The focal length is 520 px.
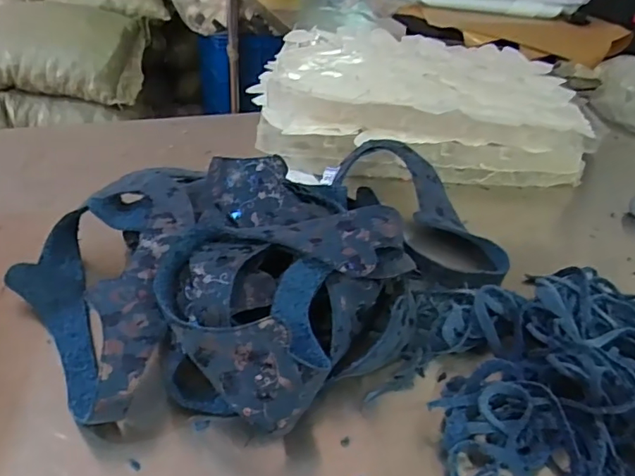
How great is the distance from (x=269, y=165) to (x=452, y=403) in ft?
0.845

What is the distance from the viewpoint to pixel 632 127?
1.012 m

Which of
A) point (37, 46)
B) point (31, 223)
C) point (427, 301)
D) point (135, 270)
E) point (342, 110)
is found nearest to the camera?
point (135, 270)

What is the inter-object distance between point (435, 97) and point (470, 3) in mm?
556

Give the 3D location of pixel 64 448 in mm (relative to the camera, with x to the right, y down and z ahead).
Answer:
(-176, 146, 366)

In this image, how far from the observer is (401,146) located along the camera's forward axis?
688 mm

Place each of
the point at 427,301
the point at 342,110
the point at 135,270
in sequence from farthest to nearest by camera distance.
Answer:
the point at 342,110, the point at 427,301, the point at 135,270

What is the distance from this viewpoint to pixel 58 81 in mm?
2190

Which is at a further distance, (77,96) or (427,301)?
(77,96)

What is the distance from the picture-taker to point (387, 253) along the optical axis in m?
0.445

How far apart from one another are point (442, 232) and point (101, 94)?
200.9cm

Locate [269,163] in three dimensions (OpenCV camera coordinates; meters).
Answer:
(-0.044, -0.070, 0.486)

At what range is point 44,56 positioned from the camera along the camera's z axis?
6.960ft

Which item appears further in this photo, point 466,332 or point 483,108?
point 483,108

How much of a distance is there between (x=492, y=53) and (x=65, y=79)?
6.053 ft

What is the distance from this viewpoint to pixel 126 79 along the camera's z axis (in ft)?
7.768

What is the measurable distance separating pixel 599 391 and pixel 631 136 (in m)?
0.806

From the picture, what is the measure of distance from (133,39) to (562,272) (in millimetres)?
2545

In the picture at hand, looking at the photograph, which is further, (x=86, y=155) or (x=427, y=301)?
(x=86, y=155)

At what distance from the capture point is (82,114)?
7.572 ft

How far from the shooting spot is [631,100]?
3.349 ft

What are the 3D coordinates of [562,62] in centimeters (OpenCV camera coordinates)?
(56.9, -40.9, 121.4)

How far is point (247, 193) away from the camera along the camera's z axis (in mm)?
480
